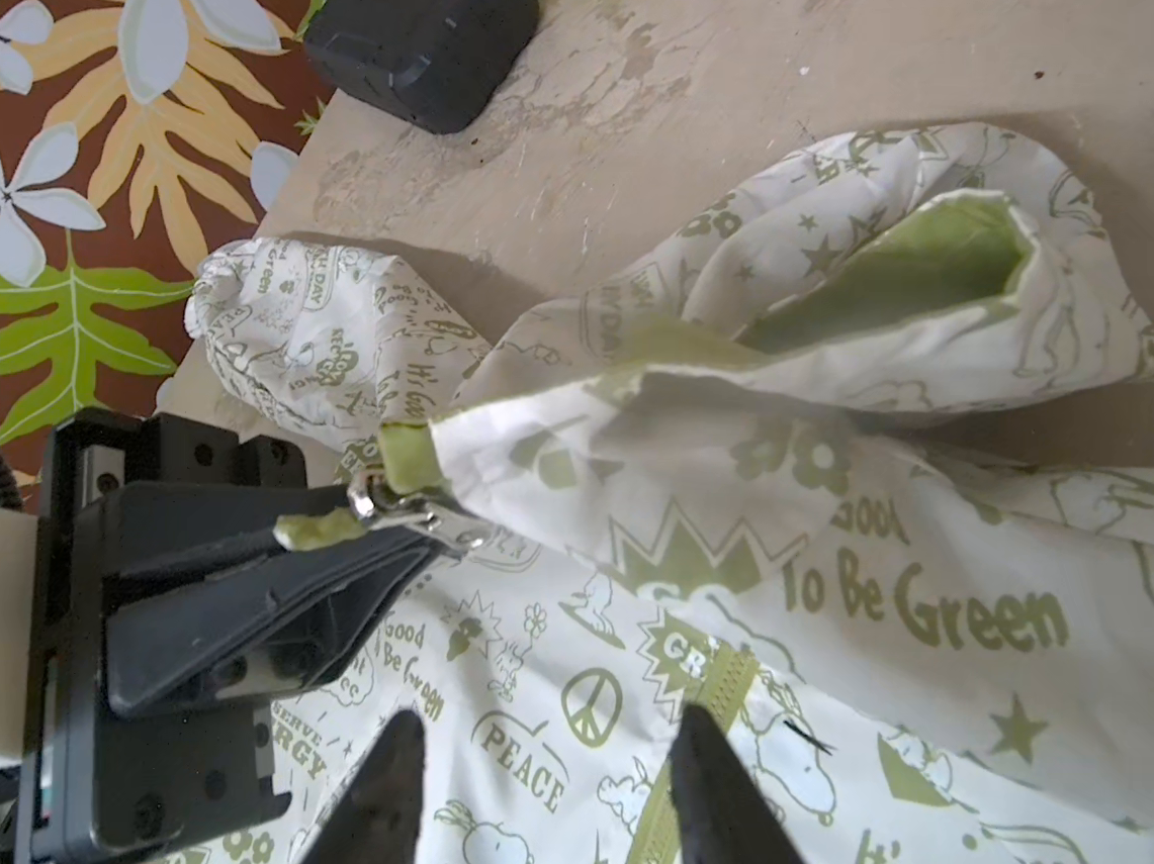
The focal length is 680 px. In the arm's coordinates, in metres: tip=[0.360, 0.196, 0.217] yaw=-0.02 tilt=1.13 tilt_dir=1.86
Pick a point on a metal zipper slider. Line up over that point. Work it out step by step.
Metal zipper slider: at (386, 509)
Spot straight below the gripper: (854, 798)
Error right in the image: about -0.041 m
Error up in the image: about 0.042 m
Image right, in the arm's axes = (cos(yaw), sin(yaw)) = (cos(-0.02), sin(-0.02)) = (1.000, -0.020)
Image up, in the arm's axes = (-sin(yaw), cos(yaw)) = (0.020, 1.000)
Move = error right * image right + error up * image up = -0.041 * (1.000, -0.020) + 0.042 * (0.020, 1.000) = (-0.040, 0.043) m
Target = tip + move = (0.360, 0.196) + (-0.040, 0.043) = (0.320, 0.239) m
Distance to move = sqrt((-0.040)^2 + 0.043^2) = 0.059 m
Lined up already (within 0.02 m)? 0.059 >= 0.02, so no
